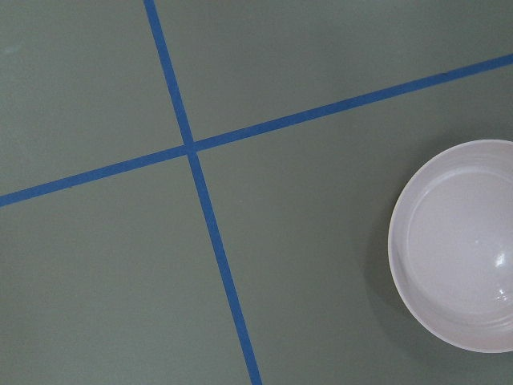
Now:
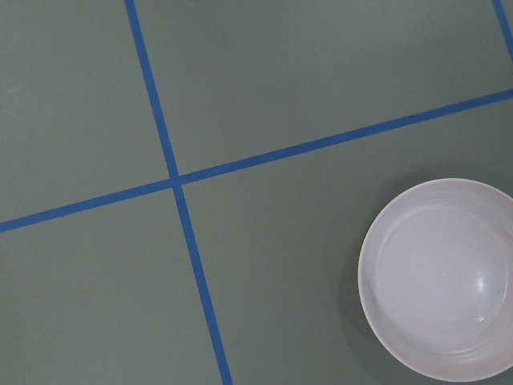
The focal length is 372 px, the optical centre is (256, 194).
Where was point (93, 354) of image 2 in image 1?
[108, 332]
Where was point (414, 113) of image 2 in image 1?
[447, 71]
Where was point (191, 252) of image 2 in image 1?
[208, 223]
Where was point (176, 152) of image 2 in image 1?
[190, 116]
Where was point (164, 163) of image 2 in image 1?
[177, 128]
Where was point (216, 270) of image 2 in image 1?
[235, 242]
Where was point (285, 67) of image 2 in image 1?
[307, 21]
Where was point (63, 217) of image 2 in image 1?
[71, 188]
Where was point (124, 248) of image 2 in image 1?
[137, 220]
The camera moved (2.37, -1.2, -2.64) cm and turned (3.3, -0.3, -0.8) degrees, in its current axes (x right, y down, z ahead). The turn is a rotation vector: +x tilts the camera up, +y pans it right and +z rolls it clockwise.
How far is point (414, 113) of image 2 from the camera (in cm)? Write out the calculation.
Match in image 1: (447, 71)
Lens distortion: small
Without the rotation = (447, 71) rotated by (-3.3, 0.3, 0.8) degrees = (448, 97)
Shift in x = 448 − 414 = 34 px
Pixels from centre = 448 − 256 = 192 px
Depth = (focal length × move right − pixels from centre × move ahead) ÷ shift = (372 × 2.37 − 192 × (-2.64)) ÷ 34 = (881.64 − (-506.88)) ÷ 34 = 1388.52 ÷ 34 = 40.8 cm
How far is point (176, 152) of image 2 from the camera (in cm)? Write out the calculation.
Match in image 1: (190, 116)
Lens distortion: small
Without the rotation = (190, 116) rotated by (-3.3, 0.3, 0.8) degrees = (194, 137)
Shift in x = 194 − 176 = 18 px
Pixels from centre = 194 − 256 = -62 px
Depth = (focal length × move right − pixels from centre × move ahead) ÷ shift = (372 × 2.37 − (-62) × (-2.64)) ÷ 18 = (881.64 − 163.68) ÷ 18 = 717.96 ÷ 18 = 39.9 cm
